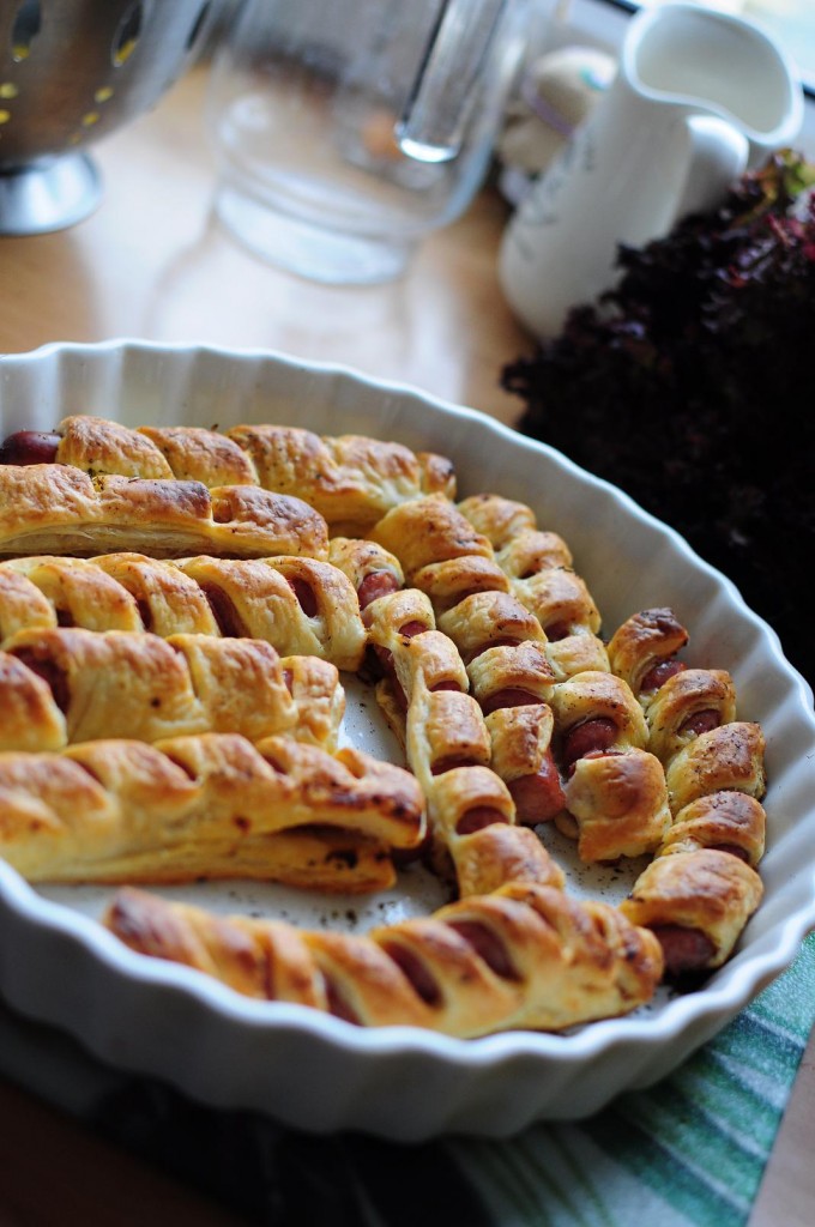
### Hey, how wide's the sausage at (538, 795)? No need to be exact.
18 mm.

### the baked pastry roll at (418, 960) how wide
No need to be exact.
26 mm.

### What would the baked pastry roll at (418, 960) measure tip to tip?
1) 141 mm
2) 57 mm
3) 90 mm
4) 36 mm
1) 141 mm

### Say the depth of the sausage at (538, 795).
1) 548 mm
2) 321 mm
1) 548 mm

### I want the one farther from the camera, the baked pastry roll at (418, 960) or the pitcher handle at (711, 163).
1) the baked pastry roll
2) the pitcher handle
2) the pitcher handle

